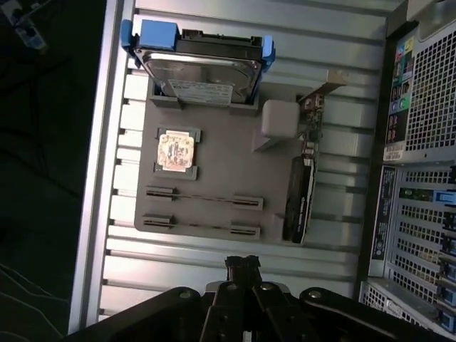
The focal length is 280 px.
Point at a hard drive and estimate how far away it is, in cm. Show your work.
Location: (195, 67)
Edges: (131, 55), (261, 74)
Apparent size = √((261 − 131)² + (74 − 55)²) = 131 px
Physical size ≈ 10.8 cm
Depth = focal length × physical size ÷ apparent size = 280 × 10.8 ÷ 131 = 23.1 cm
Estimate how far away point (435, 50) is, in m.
0.285
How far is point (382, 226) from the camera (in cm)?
35.2
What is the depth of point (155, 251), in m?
0.370
